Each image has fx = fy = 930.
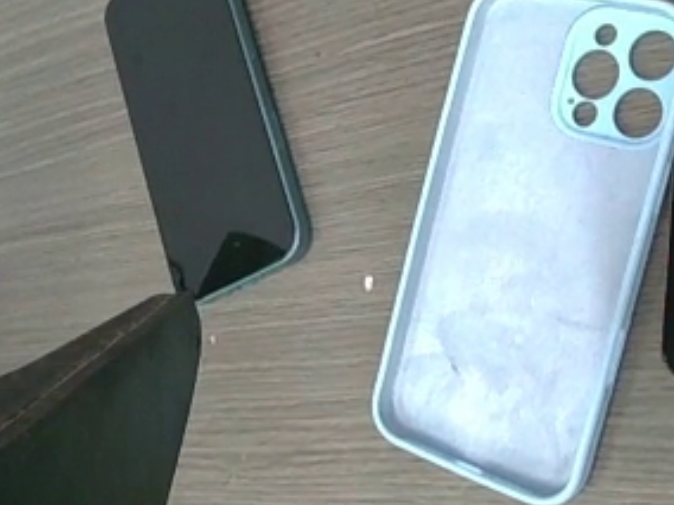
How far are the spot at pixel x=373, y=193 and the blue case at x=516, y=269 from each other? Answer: Approximately 2.7 inches.
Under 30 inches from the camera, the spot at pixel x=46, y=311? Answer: yes
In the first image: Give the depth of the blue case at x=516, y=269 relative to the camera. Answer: I'd estimate 12.2 inches.
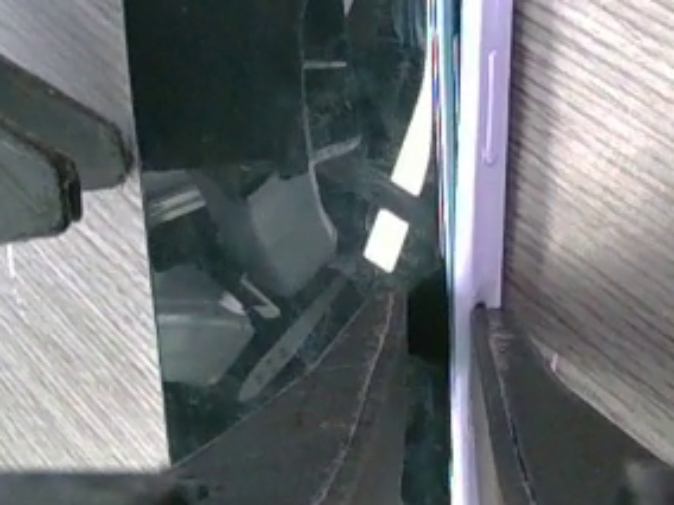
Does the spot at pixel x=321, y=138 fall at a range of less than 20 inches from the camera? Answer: yes
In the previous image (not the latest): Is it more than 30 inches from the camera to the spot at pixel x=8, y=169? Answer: no
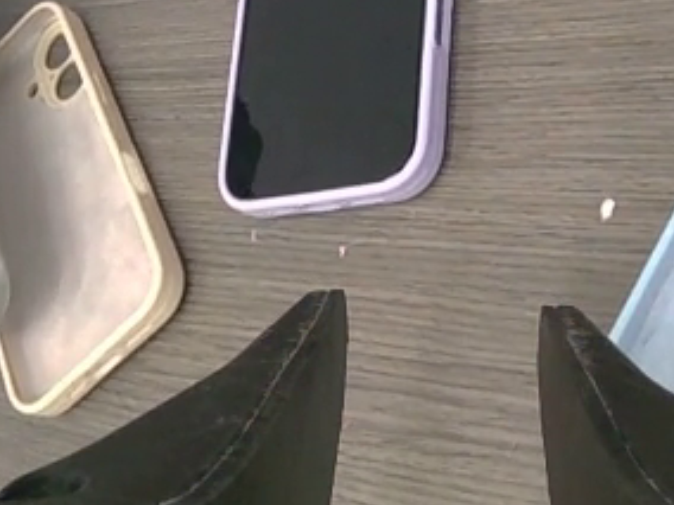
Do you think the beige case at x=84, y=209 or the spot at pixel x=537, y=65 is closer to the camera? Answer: The nearer one is the spot at pixel x=537, y=65.
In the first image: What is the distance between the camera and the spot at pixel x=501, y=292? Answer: 12.3 inches.
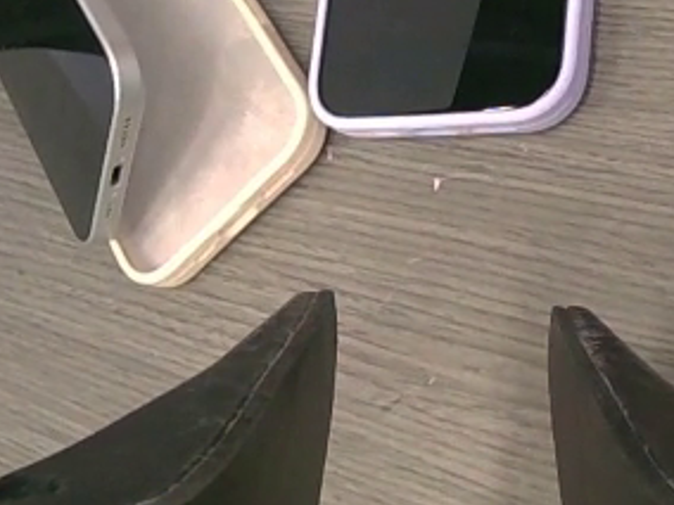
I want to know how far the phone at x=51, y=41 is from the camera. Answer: Maybe 9.8 inches.
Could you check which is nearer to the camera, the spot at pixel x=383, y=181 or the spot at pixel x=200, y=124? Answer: The spot at pixel x=383, y=181.
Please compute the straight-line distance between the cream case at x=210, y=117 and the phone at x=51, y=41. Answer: ~2.0 inches
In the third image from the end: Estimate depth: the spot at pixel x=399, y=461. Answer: About 5.9 inches from the camera.
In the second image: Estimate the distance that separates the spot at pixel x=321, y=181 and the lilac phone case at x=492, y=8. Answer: It comes to 1.6 inches.
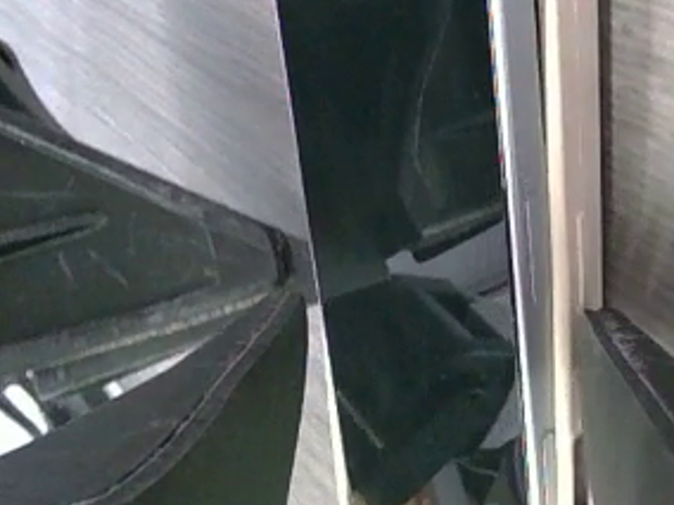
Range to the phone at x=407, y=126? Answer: 6.1 inches, roughly.
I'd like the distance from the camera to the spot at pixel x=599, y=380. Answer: Maybe 4.9 inches.
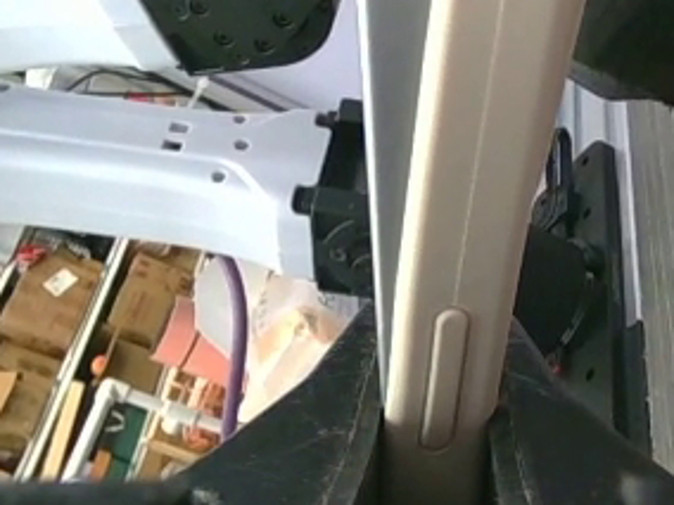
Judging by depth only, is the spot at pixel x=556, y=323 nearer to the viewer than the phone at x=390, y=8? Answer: no
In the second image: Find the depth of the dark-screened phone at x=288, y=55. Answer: Estimated at 6.0 inches.
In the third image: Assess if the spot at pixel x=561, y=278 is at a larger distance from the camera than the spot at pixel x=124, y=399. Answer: no
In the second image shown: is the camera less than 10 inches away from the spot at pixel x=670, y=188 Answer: yes
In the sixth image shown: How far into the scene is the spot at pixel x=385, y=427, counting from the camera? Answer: Somewhere near 3.8 inches.
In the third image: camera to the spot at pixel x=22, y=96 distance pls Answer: Maybe 15.0 inches.
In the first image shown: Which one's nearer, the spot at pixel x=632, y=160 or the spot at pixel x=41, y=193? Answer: It looks like the spot at pixel x=632, y=160 is nearer.
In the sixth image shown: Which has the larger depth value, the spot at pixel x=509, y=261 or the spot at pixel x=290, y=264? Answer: Farther: the spot at pixel x=290, y=264
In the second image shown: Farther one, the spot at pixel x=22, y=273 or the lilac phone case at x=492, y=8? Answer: Probably the spot at pixel x=22, y=273.
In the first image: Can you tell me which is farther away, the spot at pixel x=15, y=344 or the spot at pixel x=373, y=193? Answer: The more distant is the spot at pixel x=15, y=344.
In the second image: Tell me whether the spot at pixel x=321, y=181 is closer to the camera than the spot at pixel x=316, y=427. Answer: no
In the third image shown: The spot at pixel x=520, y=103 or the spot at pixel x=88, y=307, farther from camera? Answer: The spot at pixel x=88, y=307 is the more distant one.
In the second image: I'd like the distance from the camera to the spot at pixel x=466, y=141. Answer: Approximately 5.4 inches.
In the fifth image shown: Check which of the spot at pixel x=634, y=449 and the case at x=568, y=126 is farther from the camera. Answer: The case at x=568, y=126, by depth.
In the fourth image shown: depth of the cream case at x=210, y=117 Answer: It's 11.0 inches away.
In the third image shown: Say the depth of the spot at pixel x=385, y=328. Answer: Depth: 10.1 inches.
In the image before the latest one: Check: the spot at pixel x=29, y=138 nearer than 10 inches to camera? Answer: yes
